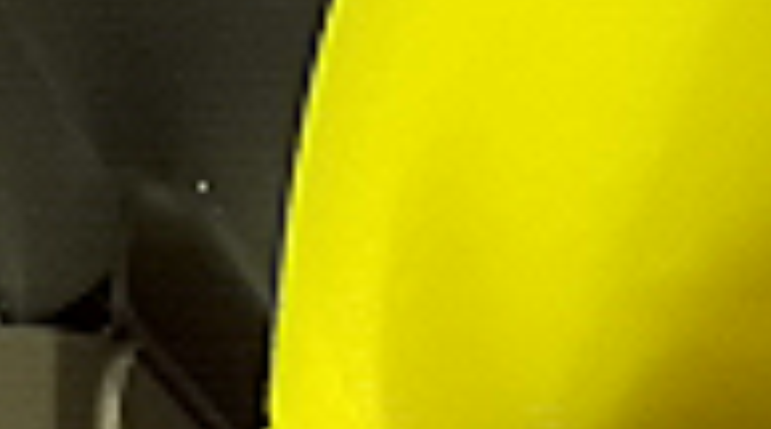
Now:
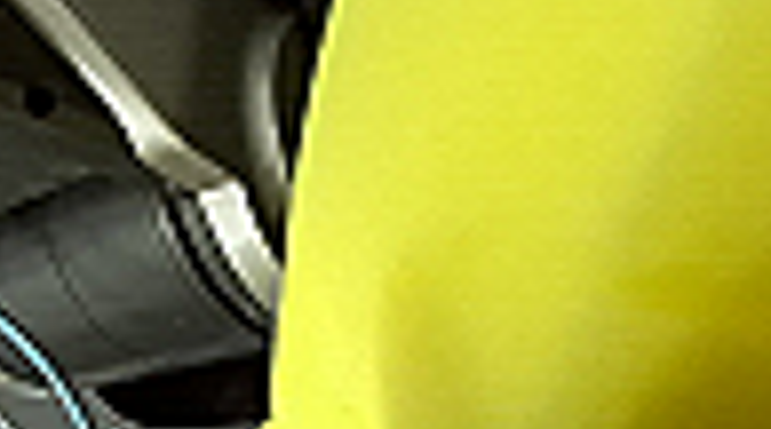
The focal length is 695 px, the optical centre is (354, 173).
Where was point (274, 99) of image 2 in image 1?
out of view
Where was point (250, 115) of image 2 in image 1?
out of view
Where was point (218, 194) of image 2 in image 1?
out of view
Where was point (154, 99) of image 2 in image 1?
out of view
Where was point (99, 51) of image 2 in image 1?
out of view
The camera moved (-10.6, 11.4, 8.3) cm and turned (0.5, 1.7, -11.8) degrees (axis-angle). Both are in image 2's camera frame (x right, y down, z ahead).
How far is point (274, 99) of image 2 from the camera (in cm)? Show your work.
Match in image 1: out of view, so can't triangulate
Depth ≈ 21.3 cm
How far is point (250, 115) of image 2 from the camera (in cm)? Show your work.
Match in image 1: out of view, so can't triangulate
Depth ≈ 20.8 cm
